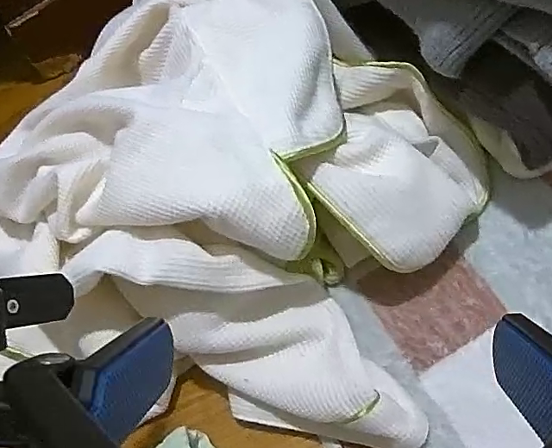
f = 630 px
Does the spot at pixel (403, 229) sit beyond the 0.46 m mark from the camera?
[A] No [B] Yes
A
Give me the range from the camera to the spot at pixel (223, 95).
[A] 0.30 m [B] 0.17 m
A
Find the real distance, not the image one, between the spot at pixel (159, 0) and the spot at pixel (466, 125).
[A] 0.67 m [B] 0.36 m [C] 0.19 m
C
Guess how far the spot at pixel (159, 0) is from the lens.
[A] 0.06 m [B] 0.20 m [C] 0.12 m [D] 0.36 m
D
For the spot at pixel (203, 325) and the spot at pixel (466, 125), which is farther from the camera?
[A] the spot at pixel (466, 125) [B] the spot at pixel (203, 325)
A
